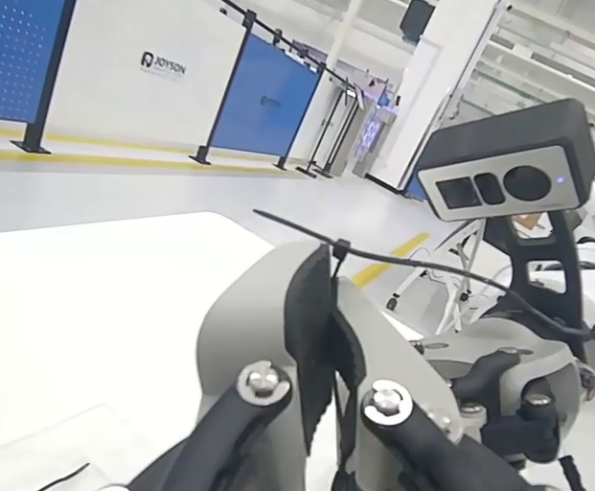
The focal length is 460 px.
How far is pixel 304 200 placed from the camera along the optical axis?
379.2 cm

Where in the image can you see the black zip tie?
(338,245)

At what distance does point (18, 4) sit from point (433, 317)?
2484 millimetres

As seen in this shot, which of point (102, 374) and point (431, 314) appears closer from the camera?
point (102, 374)

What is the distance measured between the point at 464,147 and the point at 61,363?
0.330m

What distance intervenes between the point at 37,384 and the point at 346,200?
413.5 cm

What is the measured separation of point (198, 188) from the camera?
306.1cm

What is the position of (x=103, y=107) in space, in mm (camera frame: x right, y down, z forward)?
(-1101, -782, 2704)

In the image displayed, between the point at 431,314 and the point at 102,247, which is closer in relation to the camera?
the point at 102,247

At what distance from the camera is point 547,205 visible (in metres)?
0.182

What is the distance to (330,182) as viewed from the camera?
4872 mm

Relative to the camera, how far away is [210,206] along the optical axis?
2.798 meters

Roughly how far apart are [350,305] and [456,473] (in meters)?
0.051

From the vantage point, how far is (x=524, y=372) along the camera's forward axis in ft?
0.527

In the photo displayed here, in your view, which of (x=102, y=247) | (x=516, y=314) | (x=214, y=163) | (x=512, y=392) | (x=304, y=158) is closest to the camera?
(x=512, y=392)

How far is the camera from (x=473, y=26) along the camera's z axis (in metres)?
4.021

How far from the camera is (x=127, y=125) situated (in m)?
2.899

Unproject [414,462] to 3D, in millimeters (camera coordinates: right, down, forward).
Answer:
(19, 36, 72)
